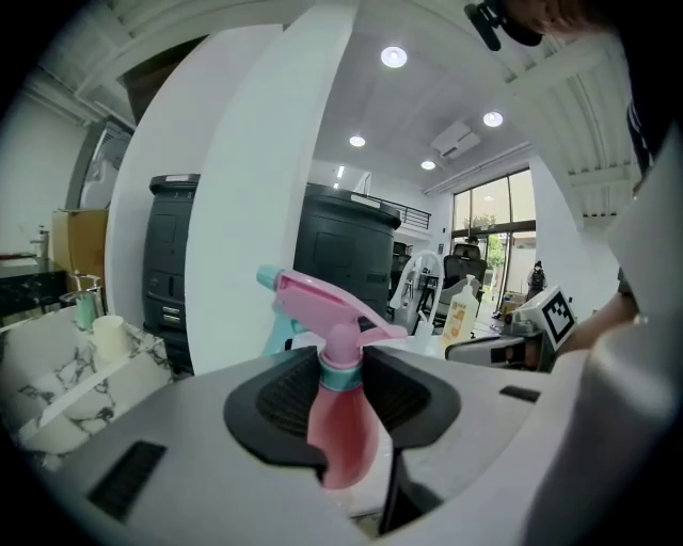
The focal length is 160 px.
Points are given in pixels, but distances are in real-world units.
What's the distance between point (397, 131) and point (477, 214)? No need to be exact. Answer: 400 cm
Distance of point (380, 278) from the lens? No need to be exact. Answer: 73 cm
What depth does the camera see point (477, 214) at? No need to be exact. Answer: 464 cm
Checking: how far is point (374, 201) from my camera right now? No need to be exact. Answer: 60 cm
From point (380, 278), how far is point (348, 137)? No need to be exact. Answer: 591 cm
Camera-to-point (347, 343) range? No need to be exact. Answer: 9 cm
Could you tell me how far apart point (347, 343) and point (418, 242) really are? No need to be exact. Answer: 739 cm
